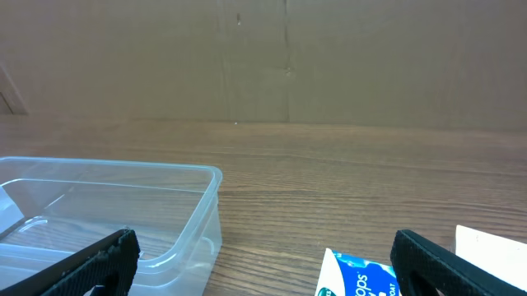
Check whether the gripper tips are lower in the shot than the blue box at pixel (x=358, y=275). No.
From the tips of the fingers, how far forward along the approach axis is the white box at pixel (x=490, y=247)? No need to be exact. Approximately 12 cm.
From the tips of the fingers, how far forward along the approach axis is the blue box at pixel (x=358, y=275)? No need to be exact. Approximately 10 cm.
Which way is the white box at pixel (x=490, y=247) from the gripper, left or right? Right.
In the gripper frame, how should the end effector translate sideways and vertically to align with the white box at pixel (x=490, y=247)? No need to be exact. Right 22 cm and down 12 cm.
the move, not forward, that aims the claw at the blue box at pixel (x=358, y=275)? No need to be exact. Right 9 cm and down 14 cm.
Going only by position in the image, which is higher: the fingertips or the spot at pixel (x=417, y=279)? The fingertips.
